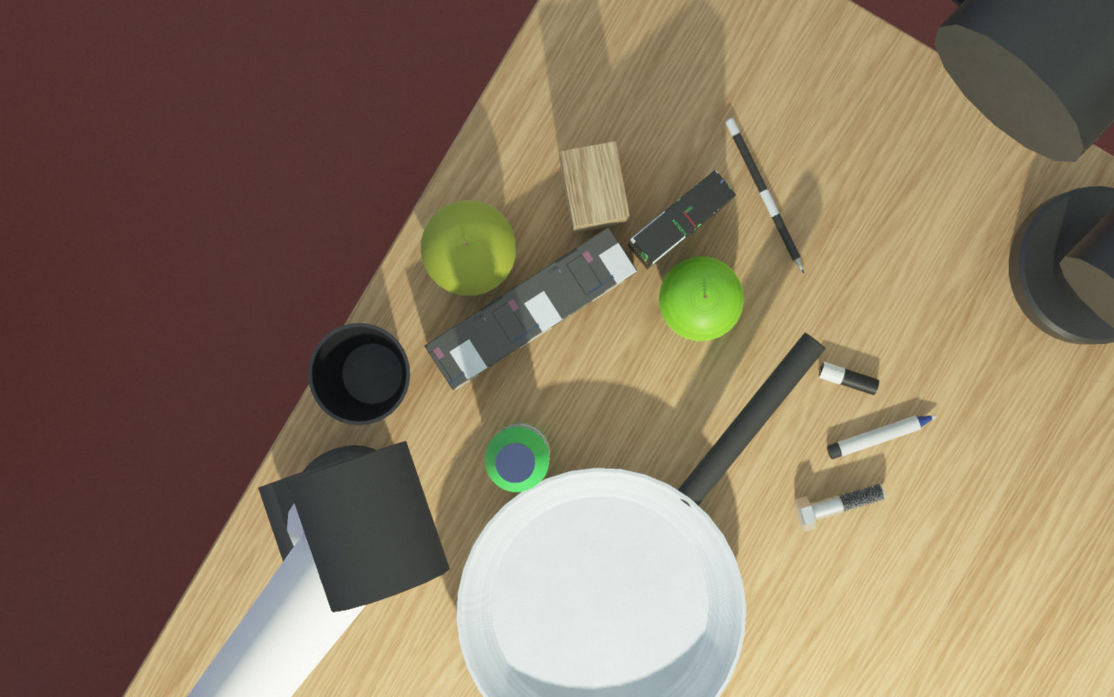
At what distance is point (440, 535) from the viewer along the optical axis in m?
1.256

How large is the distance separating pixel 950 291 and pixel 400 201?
0.828m

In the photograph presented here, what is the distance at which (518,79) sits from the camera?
1262 millimetres

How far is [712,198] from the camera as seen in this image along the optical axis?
1.188 meters

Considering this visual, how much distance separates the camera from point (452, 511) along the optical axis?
4.122ft

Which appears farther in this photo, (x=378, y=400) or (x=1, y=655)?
(x=1, y=655)

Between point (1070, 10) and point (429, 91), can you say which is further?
point (429, 91)

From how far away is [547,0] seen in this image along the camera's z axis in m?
1.263

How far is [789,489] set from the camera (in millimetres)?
1257

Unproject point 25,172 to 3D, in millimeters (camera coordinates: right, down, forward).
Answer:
(-681, -225, 1872)

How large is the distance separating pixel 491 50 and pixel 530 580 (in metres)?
0.854

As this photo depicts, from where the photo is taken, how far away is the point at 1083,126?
0.741 m

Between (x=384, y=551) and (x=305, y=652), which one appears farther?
(x=305, y=652)

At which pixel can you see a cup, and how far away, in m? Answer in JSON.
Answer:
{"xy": [359, 374], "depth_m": 1.254}

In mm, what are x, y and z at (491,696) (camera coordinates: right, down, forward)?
(-55, 289, 1212)

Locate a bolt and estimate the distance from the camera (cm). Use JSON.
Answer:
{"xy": [835, 504], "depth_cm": 123.6}

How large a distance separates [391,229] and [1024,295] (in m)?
0.890

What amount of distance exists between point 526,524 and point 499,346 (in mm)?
158

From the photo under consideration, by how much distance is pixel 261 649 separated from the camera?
0.917m
